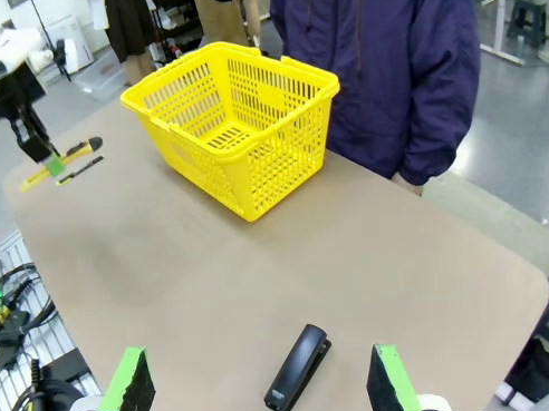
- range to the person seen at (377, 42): 62.7 centimetres
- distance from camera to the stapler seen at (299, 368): 46.2 centimetres
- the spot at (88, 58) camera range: 378.0 centimetres
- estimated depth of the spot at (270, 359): 52.4 centimetres
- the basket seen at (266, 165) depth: 62.3 centimetres
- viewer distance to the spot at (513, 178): 189.1 centimetres
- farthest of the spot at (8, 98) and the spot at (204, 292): The spot at (204, 292)
